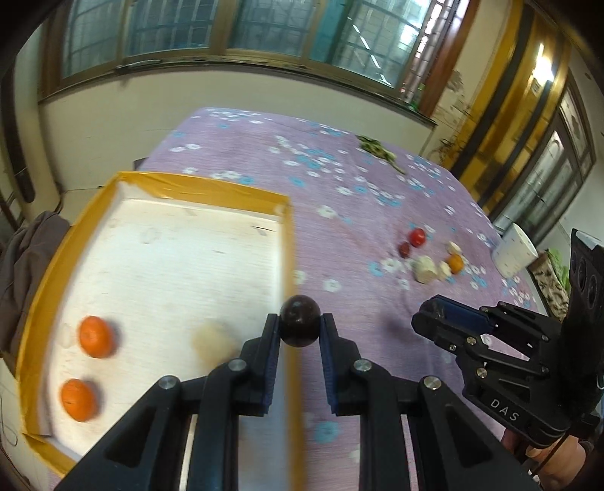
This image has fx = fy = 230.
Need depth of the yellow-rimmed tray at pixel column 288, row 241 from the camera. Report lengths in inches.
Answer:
9.0 in
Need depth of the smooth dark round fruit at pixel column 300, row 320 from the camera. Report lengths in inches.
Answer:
4.4 in
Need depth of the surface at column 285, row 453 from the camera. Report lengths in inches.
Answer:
5.3 in
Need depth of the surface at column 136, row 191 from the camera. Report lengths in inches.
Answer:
9.2 in
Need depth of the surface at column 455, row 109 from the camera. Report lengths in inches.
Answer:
40.6 in
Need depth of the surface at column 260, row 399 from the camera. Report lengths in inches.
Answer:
2.6 in
